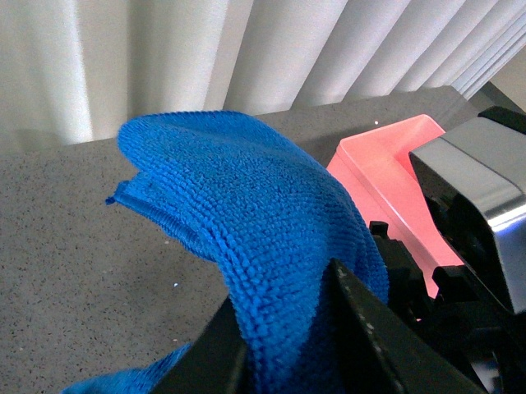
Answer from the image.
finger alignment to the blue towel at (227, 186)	left: 1.9 cm, up: 2.7 cm
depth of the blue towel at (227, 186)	9.1 cm
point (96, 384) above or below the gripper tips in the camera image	below
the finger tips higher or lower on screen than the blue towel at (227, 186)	lower
